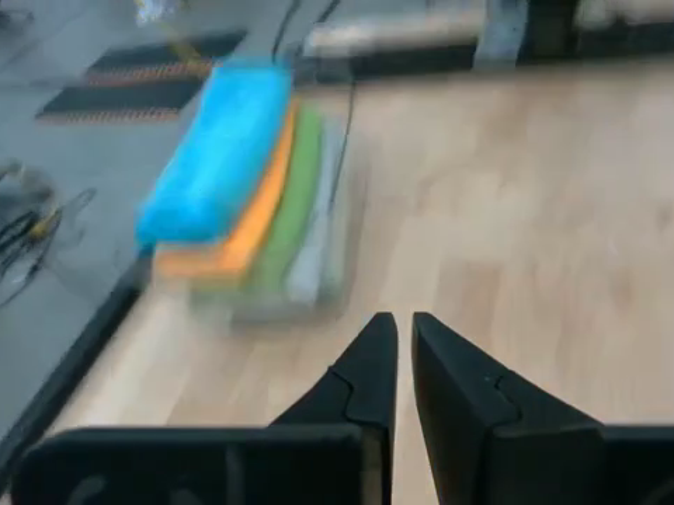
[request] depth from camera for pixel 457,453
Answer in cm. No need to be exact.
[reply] around 7 cm
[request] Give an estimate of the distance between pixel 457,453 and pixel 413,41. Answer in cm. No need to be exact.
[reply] around 66 cm
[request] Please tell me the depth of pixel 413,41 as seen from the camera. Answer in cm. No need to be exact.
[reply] around 64 cm
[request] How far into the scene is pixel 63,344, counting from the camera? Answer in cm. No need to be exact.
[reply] around 176 cm
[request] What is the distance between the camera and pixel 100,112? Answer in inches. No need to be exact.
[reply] around 116 in
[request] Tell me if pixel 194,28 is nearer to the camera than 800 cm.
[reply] yes
